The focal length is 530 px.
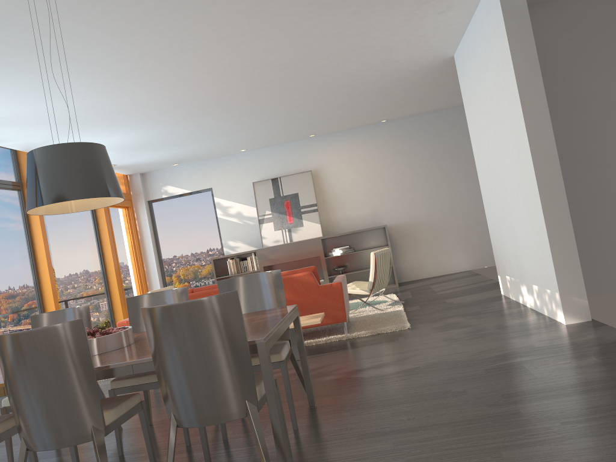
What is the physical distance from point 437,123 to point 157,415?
799 centimetres

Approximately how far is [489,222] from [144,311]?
5.26 m

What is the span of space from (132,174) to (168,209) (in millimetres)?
1000

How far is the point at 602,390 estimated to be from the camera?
2.98 meters

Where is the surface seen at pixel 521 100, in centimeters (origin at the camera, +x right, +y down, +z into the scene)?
(187, -111, 468)

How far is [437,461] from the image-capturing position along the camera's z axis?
98.5 inches

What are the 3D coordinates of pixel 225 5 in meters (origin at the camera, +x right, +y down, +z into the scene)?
(-0.68, -1.81, 4.35)

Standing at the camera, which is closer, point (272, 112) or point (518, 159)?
point (518, 159)

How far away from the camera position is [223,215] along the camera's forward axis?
1085 centimetres

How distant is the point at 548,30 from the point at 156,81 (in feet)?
13.9

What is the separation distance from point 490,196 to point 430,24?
2.14 meters

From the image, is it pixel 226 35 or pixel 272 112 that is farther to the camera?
pixel 272 112

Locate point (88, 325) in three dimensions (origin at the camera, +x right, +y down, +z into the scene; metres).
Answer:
(-1.63, 0.74, 3.98)

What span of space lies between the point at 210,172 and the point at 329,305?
5.88 metres

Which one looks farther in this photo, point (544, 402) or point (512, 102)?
point (512, 102)

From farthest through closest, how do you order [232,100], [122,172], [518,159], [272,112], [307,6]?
[122,172] → [272,112] → [232,100] → [518,159] → [307,6]

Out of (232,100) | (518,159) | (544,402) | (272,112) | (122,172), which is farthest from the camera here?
(122,172)

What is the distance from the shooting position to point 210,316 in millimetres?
2371

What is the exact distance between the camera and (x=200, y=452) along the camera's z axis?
3.20 meters

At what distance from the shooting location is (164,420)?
404 cm

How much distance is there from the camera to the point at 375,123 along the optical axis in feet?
34.0

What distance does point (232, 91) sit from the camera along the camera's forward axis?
21.8 ft

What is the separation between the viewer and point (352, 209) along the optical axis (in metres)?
10.6
